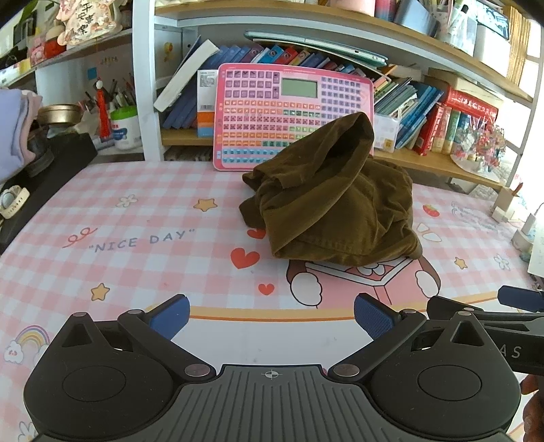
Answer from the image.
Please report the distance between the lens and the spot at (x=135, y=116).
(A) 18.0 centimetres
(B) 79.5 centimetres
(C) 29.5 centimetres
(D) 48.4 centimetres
D
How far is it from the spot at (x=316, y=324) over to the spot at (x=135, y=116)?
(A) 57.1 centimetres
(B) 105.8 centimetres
A
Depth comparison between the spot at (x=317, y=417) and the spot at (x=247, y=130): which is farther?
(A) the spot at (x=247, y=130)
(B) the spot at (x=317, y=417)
A
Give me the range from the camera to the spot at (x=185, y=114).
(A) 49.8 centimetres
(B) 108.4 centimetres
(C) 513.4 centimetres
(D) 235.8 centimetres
A
